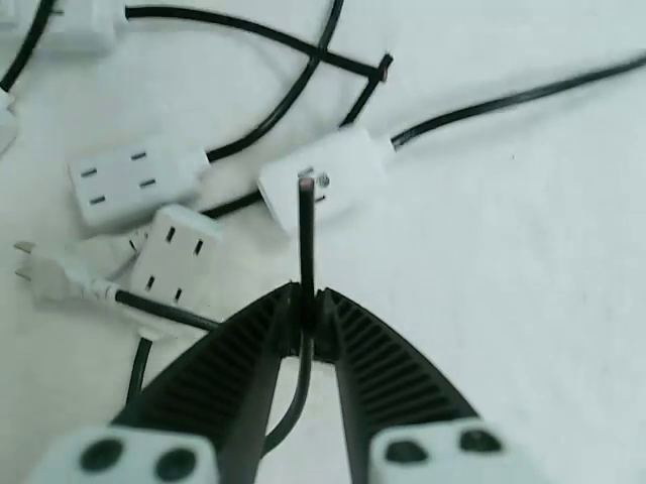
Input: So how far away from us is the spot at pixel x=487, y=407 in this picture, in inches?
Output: around 8 inches
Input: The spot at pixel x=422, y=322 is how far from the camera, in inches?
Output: around 8 inches
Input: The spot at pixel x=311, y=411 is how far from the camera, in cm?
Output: around 20 centimetres
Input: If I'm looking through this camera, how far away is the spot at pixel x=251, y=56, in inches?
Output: around 8 inches
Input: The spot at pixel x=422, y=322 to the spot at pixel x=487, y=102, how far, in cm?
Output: around 10 centimetres
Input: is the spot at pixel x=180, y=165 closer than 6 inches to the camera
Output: nope
